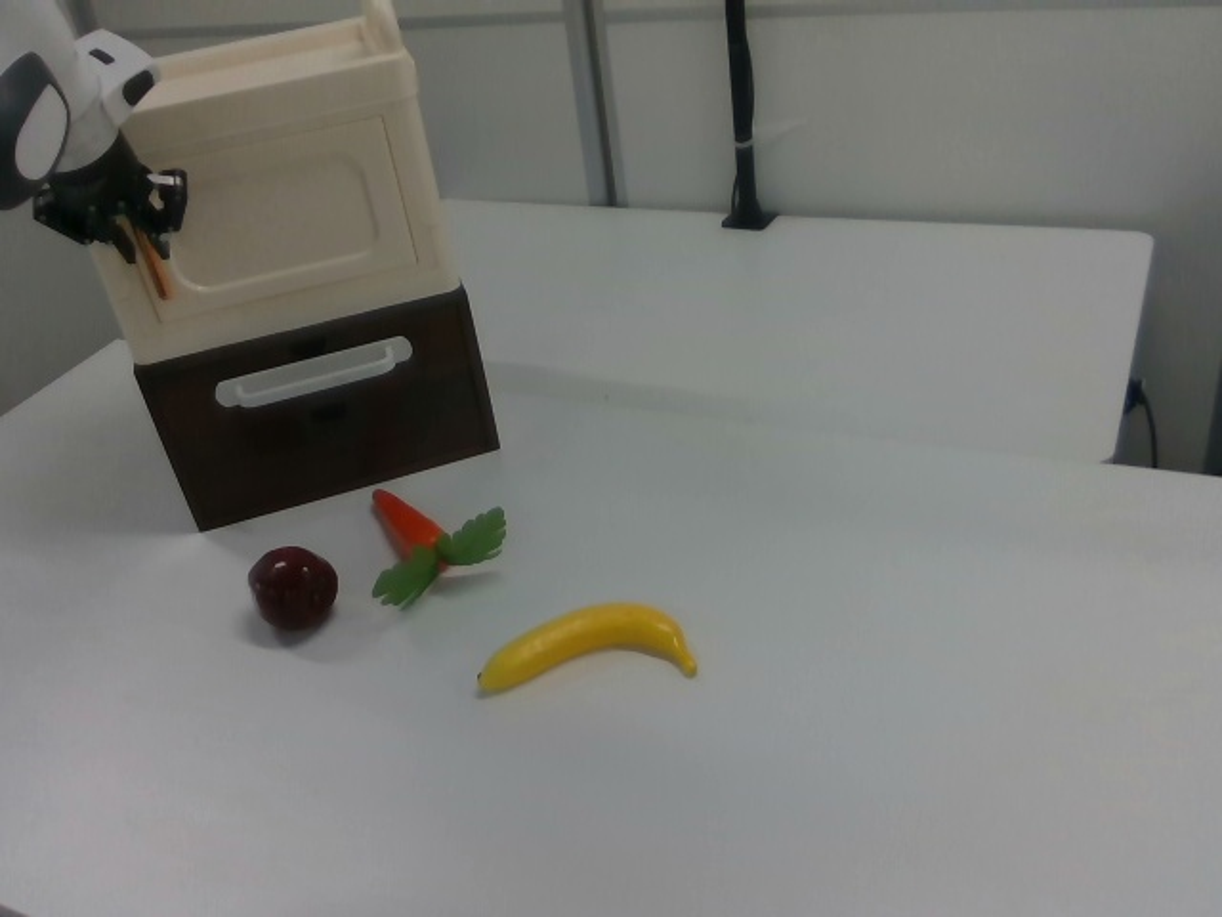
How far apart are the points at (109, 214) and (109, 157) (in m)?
0.098
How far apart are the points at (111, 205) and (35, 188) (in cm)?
19.9
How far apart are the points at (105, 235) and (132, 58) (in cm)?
18.7
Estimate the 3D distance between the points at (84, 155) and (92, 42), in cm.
10.0
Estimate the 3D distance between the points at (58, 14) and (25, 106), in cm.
9.1
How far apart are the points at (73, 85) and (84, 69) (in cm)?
2.1
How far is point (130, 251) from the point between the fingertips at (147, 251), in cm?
1.5
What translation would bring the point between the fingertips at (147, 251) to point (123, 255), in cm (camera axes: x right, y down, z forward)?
-1.5, 0.7, -2.0
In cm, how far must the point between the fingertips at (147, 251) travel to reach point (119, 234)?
3.7
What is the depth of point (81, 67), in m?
0.886
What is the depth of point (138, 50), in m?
0.951
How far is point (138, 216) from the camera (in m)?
1.041
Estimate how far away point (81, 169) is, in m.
0.948
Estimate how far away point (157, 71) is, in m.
0.957
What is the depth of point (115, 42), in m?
0.950
